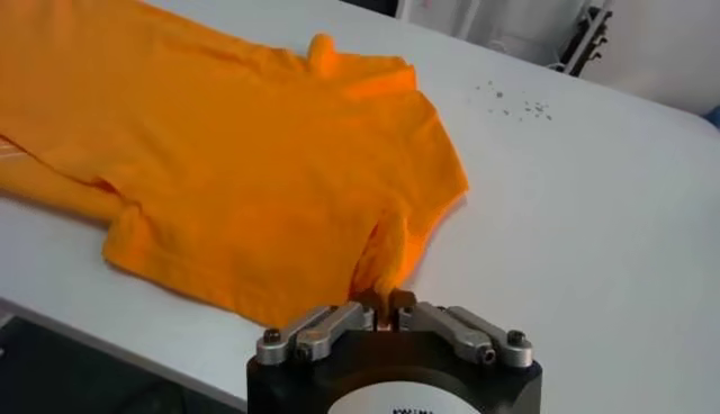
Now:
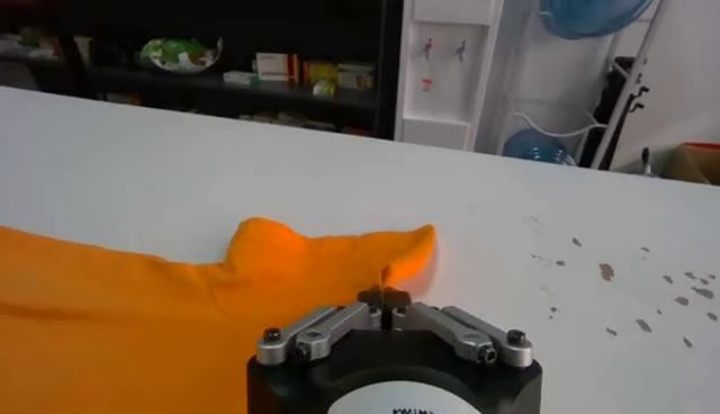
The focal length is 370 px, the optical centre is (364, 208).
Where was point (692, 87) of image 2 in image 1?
[644, 47]
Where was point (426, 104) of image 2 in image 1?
[422, 18]
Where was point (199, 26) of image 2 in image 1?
out of view
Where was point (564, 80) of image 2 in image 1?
[543, 20]
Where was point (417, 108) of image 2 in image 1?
[414, 20]
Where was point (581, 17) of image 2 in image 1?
out of view
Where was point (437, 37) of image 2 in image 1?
out of view
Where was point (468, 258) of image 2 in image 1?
[435, 69]
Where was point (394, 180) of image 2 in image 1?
[401, 32]
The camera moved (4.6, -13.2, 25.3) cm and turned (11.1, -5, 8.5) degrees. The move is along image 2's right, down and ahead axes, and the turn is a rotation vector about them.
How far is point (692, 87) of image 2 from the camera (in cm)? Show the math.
Match in image 1: (644, 47)
Lens distortion: small
Without the rotation = (644, 47) rotated by (-11.1, 5, -8.5) degrees = (652, 78)
Parallax in x = 652 - 692 = -40 px
Pixels from centre = 652 - 364 = 288 px
Depth = (focal length × move right - pixels from centre × move ahead) / parallax = (370 × 4.6 - 288 × 25.3) / (-40) = (1702 - 7286.4) / (-40) = -5584.4 / (-40) = 139.6 cm
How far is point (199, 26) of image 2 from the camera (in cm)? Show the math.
Match in image 1: out of view, so can't triangulate
Estimated depth ≈ 168.1 cm
